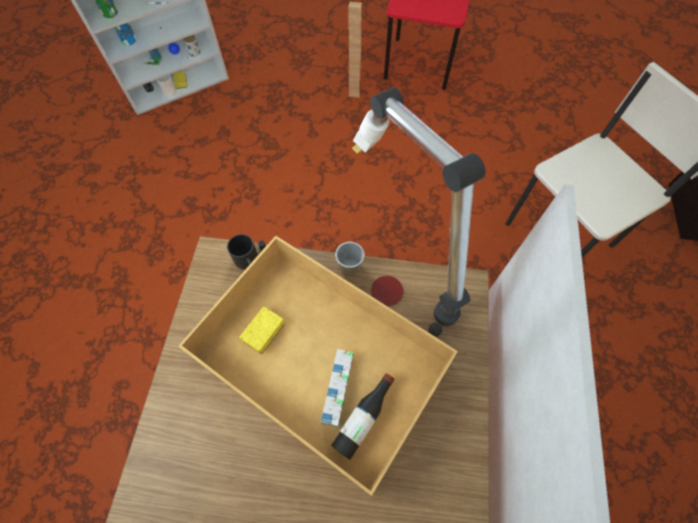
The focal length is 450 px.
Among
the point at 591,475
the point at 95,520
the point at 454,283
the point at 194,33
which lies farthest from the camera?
the point at 194,33

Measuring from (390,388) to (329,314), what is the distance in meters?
0.274

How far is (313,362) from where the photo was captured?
1.253 meters

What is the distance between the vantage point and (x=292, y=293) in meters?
1.347

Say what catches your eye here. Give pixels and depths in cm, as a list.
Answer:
- cup (349, 257): 139.3 cm
- box (337, 388): 118.7 cm
- sponge (262, 329): 125.5 cm
- mug (241, 248): 141.3 cm

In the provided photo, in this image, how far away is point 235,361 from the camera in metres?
1.255

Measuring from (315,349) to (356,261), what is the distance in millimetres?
305

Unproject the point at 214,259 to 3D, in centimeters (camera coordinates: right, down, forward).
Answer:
(-42.3, -0.7, 140.3)

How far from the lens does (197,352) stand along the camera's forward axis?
4.123 ft

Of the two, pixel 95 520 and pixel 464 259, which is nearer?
pixel 464 259

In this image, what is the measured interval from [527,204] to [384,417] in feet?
5.612

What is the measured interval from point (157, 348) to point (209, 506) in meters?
1.166

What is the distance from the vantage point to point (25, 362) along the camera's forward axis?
207.5 cm

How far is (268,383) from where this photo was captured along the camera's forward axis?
1.228 m

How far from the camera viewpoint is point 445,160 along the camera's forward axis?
2.919ft

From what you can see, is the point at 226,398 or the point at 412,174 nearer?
the point at 226,398

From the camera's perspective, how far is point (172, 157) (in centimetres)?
261.1

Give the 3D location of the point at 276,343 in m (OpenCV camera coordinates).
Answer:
(-0.208, 0.233, 1.278)
